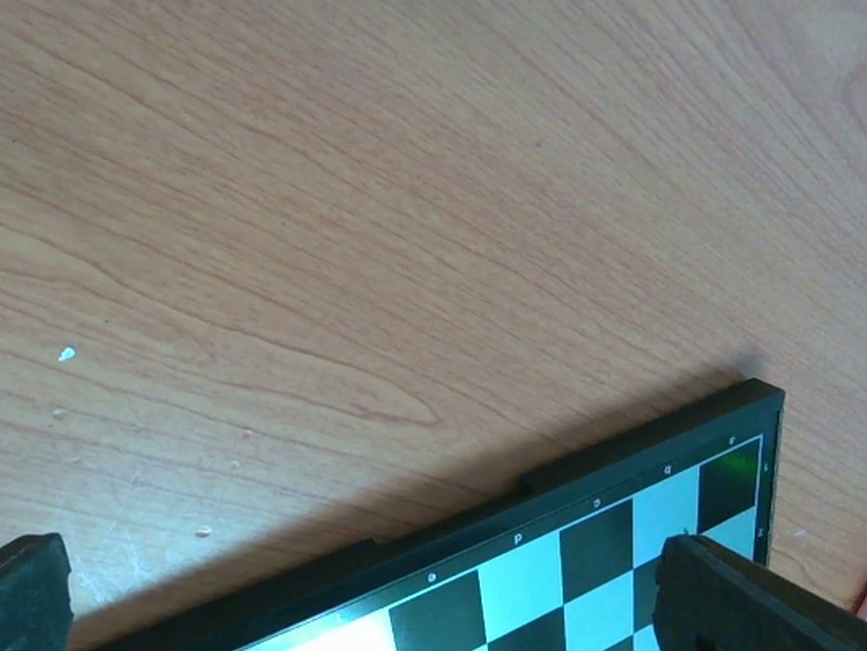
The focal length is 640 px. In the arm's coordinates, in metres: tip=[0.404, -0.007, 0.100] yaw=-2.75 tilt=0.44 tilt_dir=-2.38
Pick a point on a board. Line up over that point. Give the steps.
Board: pixel (521, 633)
Spot straight below the gripper: (234, 393)
Offset right in the image ≈ 0.089 m
Offset up in the image ≈ -0.094 m
Image right, in the arm's axes = (cos(yaw), sin(yaw)) = (cos(-2.75), sin(-2.75)) = (-0.924, -0.382)
Image up, in the arm's axes = (-sin(yaw), cos(yaw)) = (0.382, -0.924)
Move = offset right · image right + offset up · image up = 0.089 · (-0.924, -0.382) + (-0.094) · (0.382, -0.924) = (-0.118, 0.053) m
Target = tip + move = (0.404, -0.007) + (-0.118, 0.053) = (0.286, 0.046) m
Length of the move = √((-0.118)² + 0.053²) = 0.129 m
Lined up already (within 0.02 m)? 0.129 ≥ 0.02, so no
